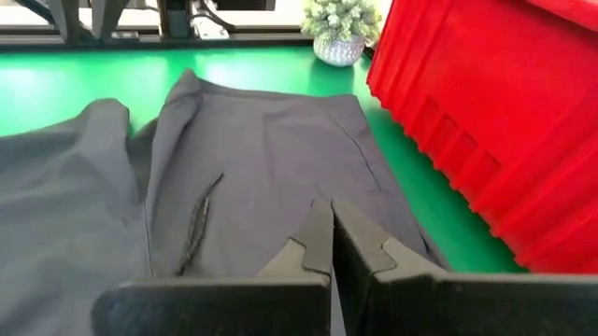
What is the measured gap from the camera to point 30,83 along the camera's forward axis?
399 mm

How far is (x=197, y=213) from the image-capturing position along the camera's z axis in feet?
0.960

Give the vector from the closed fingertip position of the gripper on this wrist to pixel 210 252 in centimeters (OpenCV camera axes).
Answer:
(-8.8, 5.7, 16.0)

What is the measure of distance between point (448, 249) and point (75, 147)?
0.406 meters

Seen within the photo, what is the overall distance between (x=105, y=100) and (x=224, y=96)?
14.6cm

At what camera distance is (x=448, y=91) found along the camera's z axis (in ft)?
1.039

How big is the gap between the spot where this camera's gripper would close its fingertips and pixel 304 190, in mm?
227

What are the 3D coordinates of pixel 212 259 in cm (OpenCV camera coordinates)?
(-7.4, 8.0, 26.4)

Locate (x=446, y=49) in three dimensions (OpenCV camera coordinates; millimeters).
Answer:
(154, -123, 309)

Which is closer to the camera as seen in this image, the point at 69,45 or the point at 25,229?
the point at 25,229

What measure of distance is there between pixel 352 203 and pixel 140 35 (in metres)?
0.463

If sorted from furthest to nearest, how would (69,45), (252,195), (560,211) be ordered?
(69,45) > (252,195) > (560,211)

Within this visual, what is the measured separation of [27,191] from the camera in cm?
28.1

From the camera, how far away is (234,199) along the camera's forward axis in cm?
31.2

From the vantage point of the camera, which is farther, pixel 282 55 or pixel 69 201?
pixel 282 55

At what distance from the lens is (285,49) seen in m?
0.589

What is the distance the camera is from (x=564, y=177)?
0.226 metres

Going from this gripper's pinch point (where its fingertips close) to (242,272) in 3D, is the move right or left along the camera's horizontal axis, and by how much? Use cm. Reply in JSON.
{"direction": "left", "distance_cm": 5.8}

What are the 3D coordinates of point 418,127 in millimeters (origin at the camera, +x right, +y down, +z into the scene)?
(152, -51, 379)

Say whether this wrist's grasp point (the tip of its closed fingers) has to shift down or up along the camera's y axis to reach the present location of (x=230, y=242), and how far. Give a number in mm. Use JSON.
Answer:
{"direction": "down", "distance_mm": 50}

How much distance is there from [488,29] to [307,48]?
15.53 inches

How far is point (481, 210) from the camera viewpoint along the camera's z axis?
308mm

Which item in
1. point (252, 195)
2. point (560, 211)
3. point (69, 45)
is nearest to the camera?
point (560, 211)

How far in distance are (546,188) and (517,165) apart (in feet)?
0.088

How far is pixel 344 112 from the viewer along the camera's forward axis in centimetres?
43.7

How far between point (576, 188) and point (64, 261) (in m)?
0.406
